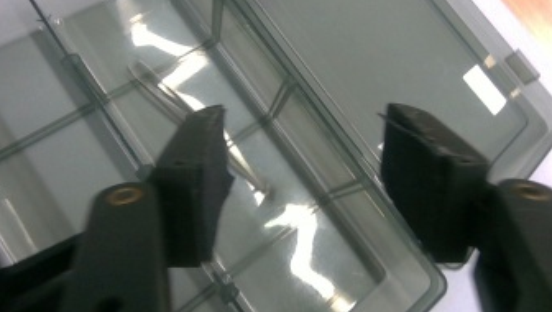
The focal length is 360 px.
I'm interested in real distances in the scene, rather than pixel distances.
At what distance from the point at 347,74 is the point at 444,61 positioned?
6.2 centimetres

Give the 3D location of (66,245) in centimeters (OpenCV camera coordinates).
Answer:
(-4.2, 1.8, 7.3)

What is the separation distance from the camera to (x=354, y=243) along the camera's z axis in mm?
169

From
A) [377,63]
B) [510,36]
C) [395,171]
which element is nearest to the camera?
[395,171]

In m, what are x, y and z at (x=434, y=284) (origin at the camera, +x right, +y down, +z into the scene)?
(0.061, 0.049, 0.137)

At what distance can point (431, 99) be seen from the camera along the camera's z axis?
19.3 centimetres

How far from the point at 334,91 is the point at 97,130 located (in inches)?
4.48

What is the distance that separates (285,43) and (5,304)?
0.401ft

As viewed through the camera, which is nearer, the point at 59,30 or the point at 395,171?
the point at 395,171

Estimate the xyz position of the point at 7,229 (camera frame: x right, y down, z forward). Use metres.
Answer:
(-0.107, 0.029, 0.143)

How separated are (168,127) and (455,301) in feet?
0.528

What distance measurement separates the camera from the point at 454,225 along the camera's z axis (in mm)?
83

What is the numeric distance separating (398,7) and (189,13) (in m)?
0.119

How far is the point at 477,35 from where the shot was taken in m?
0.210

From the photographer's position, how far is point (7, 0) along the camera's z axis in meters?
0.164

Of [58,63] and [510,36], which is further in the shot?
[510,36]

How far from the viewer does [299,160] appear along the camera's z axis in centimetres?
17.3

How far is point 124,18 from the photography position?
172 mm

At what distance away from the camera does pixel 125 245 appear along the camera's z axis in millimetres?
61

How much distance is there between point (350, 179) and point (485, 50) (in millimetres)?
126

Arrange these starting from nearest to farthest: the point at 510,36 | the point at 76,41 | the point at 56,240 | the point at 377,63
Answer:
the point at 56,240 → the point at 76,41 → the point at 377,63 → the point at 510,36

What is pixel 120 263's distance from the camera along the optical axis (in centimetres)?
5.7

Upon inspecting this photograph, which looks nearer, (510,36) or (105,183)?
(105,183)
